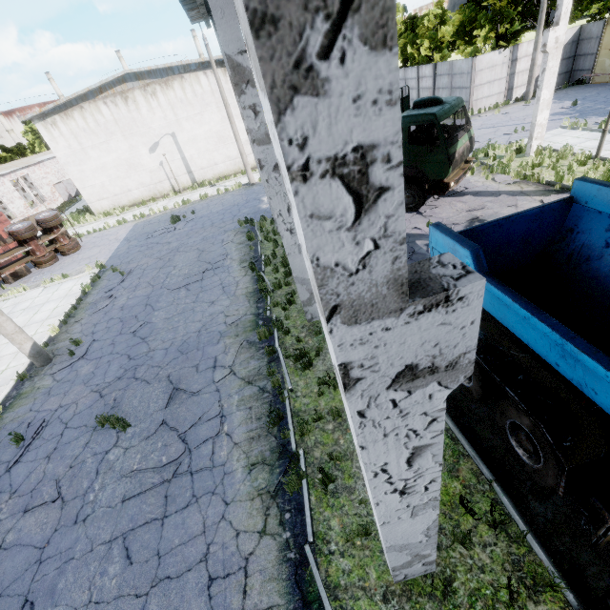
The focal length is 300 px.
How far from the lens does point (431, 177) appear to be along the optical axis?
11828mm

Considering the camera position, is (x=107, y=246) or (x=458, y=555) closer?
(x=458, y=555)

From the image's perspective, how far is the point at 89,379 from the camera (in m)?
9.45

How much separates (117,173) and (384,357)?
31857 millimetres

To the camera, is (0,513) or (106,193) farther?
(106,193)

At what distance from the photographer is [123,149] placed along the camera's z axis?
997 inches

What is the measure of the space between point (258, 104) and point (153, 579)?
27.9 feet

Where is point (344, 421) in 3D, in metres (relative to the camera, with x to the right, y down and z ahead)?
(0.82, 2.43, 6.34)

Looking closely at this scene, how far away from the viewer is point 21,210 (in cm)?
3216

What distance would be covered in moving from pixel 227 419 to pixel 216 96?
26.7 m

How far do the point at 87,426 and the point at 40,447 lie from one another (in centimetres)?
117

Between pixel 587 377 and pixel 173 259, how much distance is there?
15.9 meters

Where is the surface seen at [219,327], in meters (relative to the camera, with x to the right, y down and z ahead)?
(-2.79, 0.73, 9.99)

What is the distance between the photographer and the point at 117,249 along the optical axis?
19.1m

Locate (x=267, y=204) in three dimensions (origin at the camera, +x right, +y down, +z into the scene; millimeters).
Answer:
(-2345, -6264, 19000)

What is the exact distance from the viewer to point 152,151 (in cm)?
2578

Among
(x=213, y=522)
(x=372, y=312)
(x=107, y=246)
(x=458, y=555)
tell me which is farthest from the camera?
(x=107, y=246)

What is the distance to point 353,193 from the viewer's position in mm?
1054

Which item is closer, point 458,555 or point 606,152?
point 458,555

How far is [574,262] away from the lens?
546 cm

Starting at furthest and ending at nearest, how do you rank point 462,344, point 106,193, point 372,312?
point 106,193, point 462,344, point 372,312

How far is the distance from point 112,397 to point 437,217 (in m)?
12.9

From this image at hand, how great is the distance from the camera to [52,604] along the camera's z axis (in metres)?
5.02
